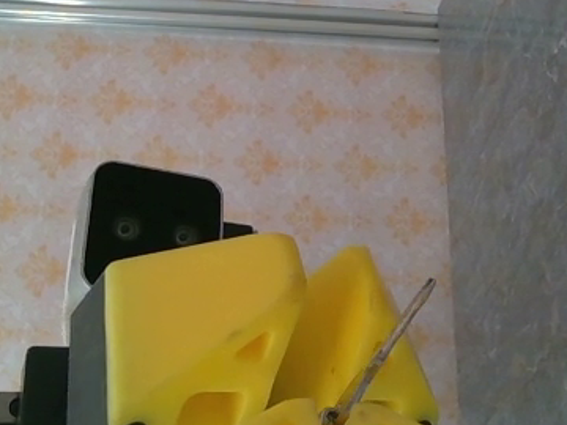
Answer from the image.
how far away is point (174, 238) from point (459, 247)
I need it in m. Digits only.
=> 0.493
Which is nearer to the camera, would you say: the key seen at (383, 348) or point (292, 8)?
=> key seen at (383, 348)
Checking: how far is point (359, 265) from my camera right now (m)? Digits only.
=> 0.119
